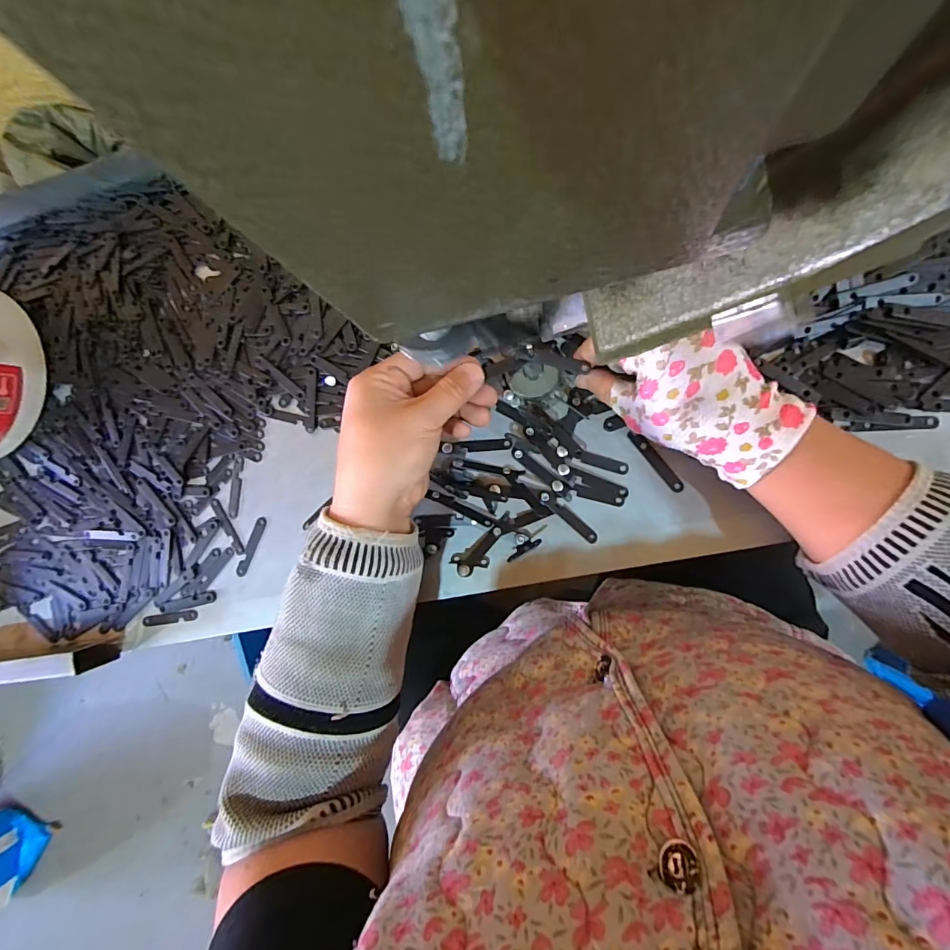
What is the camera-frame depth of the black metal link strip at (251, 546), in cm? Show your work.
Opposite edges: (264, 517), (239, 577)
Actual span parallel to the image plane ≈ 5.4 cm
Span in pixels = √((264 − 239)² + (577 − 517)²) = 65 px
Focal length ≈ 470 px
Distance from the camera = focal length × actual span ÷ span in pixels = 470 × 5.4 ÷ 65 = 39.0 cm
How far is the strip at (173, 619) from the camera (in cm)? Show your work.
Opposite edges: (142, 622), (198, 613)
Actual span parallel to the image plane ≈ 4.8 cm
Span in pixels = √((198 − 142)² + (622 − 613)²) = 57 px
Distance from the camera = focal length × actual span ÷ span in pixels = 470 × 4.8 ÷ 57 = 39.6 cm
